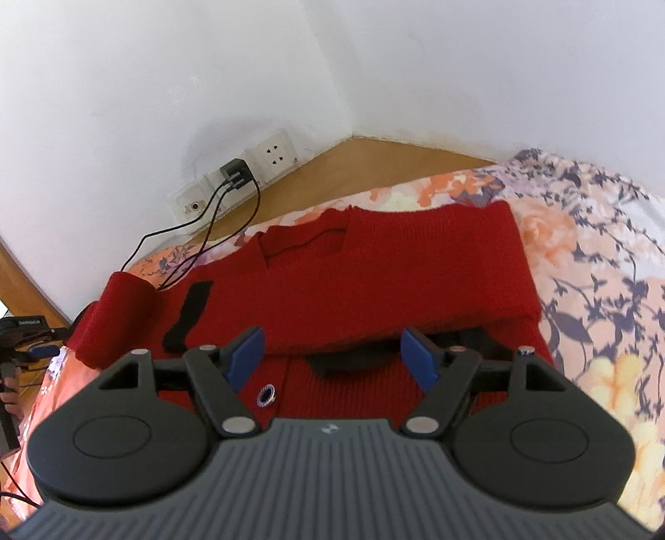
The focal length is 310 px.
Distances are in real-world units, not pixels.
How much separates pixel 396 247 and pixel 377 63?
1.234 feet

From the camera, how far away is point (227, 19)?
1.419 ft

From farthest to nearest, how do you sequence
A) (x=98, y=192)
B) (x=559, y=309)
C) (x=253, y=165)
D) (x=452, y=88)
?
(x=253, y=165)
(x=98, y=192)
(x=452, y=88)
(x=559, y=309)

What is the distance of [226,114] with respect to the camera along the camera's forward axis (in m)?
0.526

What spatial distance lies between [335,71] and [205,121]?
28.8 cm

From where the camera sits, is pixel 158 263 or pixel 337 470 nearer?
pixel 337 470

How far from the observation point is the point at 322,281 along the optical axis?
0.316 meters

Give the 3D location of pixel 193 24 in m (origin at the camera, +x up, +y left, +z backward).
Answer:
(0.434, 0.256, -0.404)

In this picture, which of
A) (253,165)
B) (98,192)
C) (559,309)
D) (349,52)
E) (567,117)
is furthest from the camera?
(253,165)

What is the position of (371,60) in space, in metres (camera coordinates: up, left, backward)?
(0.365, -0.071, -0.480)

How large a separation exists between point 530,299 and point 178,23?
0.656 metres

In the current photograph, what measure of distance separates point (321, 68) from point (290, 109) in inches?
4.69

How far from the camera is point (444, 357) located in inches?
3.69

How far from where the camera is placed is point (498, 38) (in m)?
0.274

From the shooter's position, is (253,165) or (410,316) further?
(253,165)

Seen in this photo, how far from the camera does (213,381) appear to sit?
0.073 metres

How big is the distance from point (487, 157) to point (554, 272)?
264mm

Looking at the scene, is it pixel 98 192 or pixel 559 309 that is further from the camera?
pixel 98 192

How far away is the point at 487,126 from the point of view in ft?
1.284

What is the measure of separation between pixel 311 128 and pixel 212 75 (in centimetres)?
24.4

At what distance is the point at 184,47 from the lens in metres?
0.420

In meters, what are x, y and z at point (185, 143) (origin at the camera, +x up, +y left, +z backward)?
(0.220, 0.273, -0.505)

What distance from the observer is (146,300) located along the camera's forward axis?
36.7 cm
